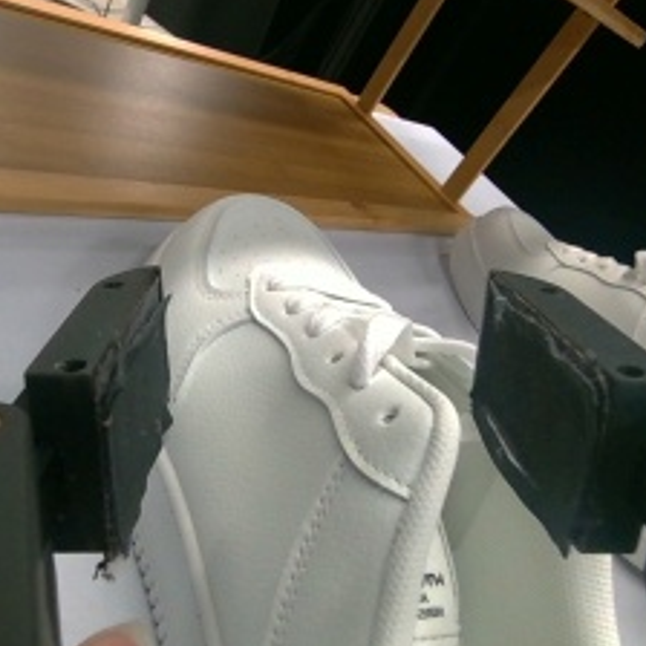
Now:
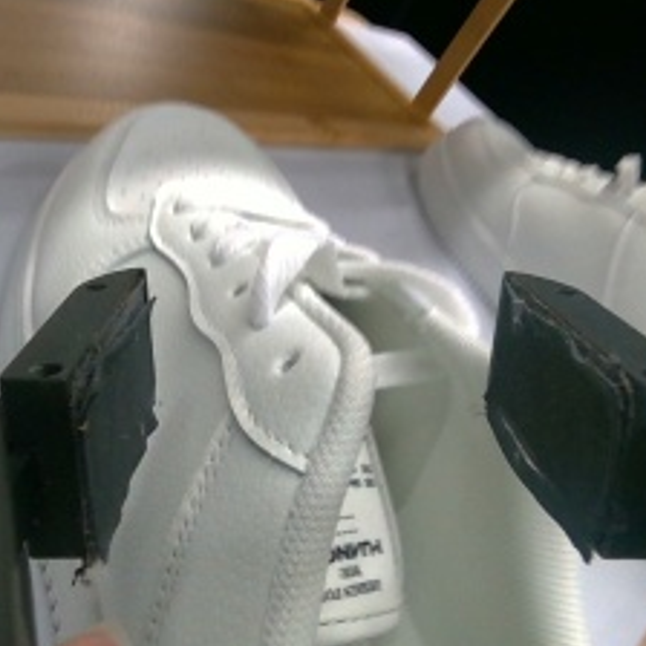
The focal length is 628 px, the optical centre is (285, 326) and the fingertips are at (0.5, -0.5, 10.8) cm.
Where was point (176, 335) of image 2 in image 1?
[283, 392]
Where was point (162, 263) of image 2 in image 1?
[264, 333]
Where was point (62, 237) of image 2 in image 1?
[168, 308]
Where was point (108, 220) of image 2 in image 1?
[210, 295]
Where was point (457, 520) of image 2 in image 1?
[506, 563]
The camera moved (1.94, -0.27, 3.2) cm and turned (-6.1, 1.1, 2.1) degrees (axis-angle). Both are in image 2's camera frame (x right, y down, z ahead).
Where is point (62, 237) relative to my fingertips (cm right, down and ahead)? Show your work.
Match in image 1: (168, 308)
Lens distortion: small
Corrected for the turn = (168, 308) rotated by (6.1, -1.1, -2.1) degrees = (153, 245)
Shift in x = 153 - 62 = 91 px
Pixels from centre = 153 - 285 = -132 px
Depth = (focal length × move right - pixels from centre × move ahead) / shift = (628 × 1.94 - (-132) × 3.2) / 91 = (1218.32 - (-422.4)) / 91 = 1640.72 / 91 = 18.0 cm
Right of the camera = (x - centre x) × depth / focal length = (62 - 285) × 18.0 / 628 = -6.4 cm
Down from the camera = (y - centre y) × depth / focal length = (237 - 326) × 18.0 / 628 = -2.6 cm
From the fingertips = (right, down, depth) - fingertips = (-6.4, -2.6, 18.0) - (0.5, -0.5, 10.8) = (-6.9, -2.1, 7.2) cm
Between the fingers? no
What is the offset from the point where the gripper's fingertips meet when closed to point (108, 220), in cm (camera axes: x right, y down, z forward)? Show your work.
Match in image 1: (210, 295)
Lens distortion: small
Corrected for the turn = (210, 295) rotated by (6.1, -1.1, -2.1) degrees = (195, 230)
Shift in x = 195 - 108 = 87 px
Pixels from centre = 195 - 285 = -90 px
Depth = (focal length × move right - pixels from centre × move ahead) / shift = (628 × 1.94 - (-90) × 3.2) / 87 = (1218.32 - (-288)) / 87 = 1506.32 / 87 = 17.3 cm
Right of the camera = (x - centre x) × depth / focal length = (108 - 285) × 17.3 / 628 = -4.9 cm
Down from the camera = (y - centre y) × depth / focal length = (220 - 326) × 17.3 / 628 = -2.9 cm
From the fingertips = (right, down, depth) - fingertips = (-4.9, -2.9, 17.3) - (0.5, -0.5, 10.8) = (-5.4, -2.4, 6.5) cm
Between the fingers? no
